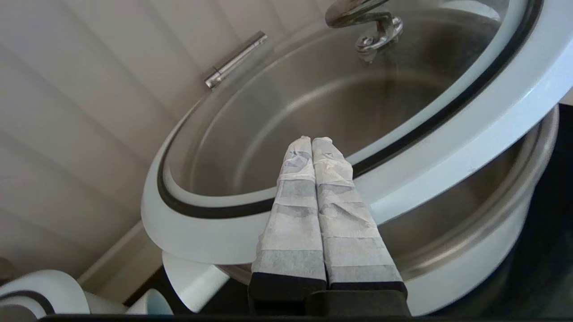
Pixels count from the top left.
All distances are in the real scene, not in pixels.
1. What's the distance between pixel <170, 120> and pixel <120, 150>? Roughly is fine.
They're about 0.08 m apart.
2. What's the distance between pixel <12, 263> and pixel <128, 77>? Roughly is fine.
They're about 0.29 m apart.
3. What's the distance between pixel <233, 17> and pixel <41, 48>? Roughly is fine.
They're about 0.23 m apart.
